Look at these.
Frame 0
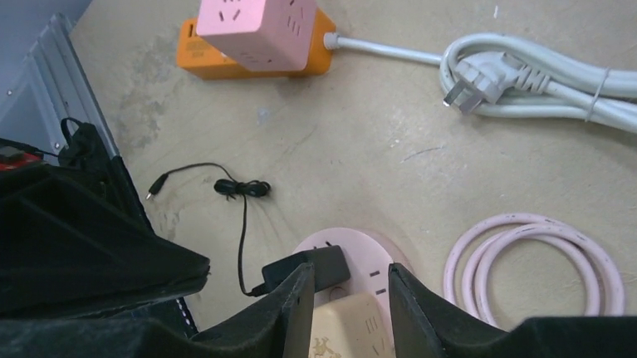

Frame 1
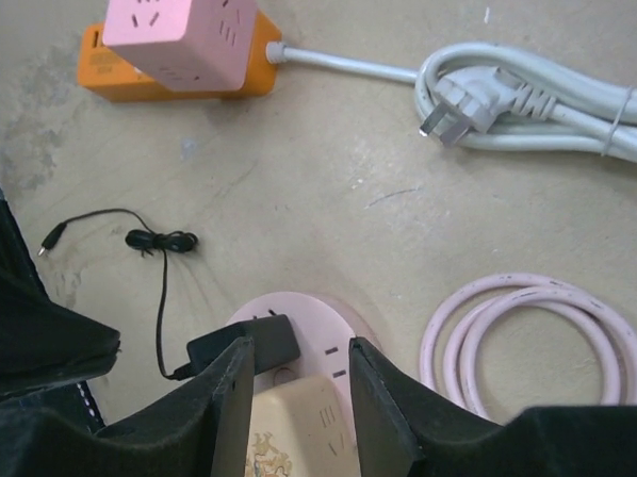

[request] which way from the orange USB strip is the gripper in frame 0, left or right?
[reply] right
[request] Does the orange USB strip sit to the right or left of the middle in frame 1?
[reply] left
